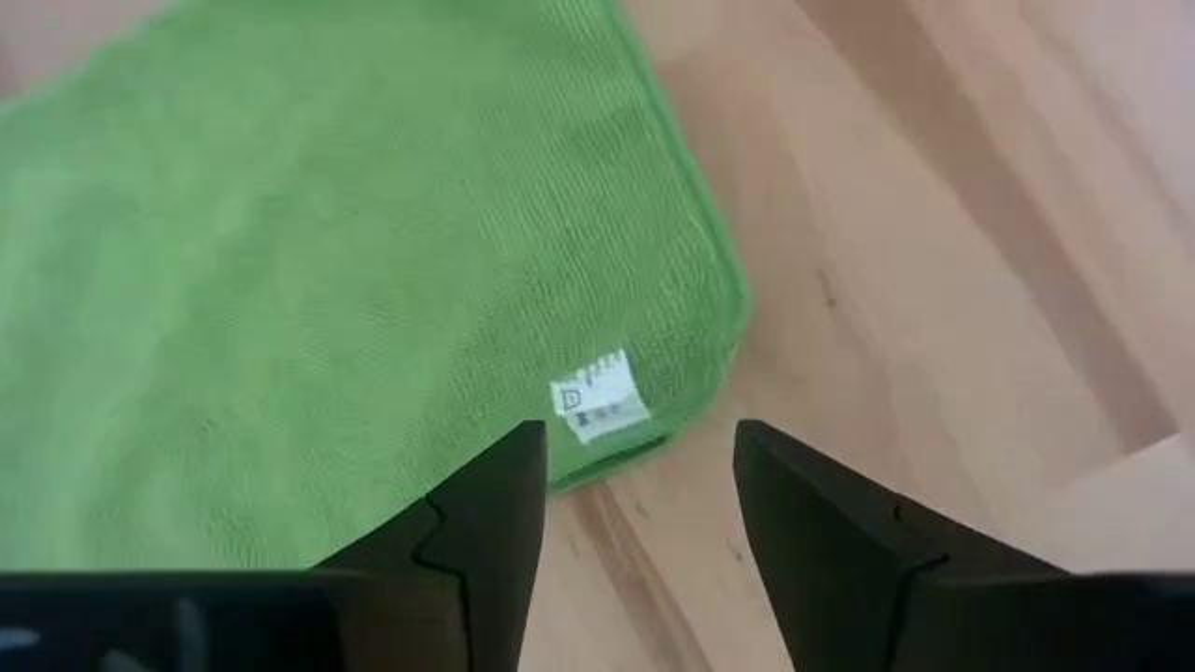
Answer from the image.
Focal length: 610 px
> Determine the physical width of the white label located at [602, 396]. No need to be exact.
I'd put it at 1 inch.
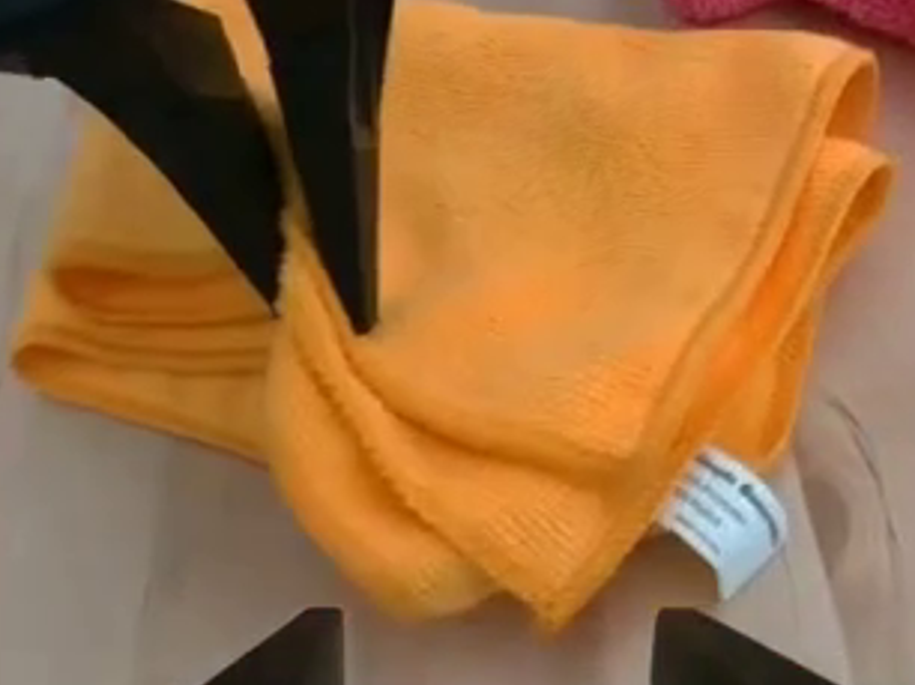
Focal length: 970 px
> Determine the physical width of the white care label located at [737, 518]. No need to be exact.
I'd put it at 1 inch.
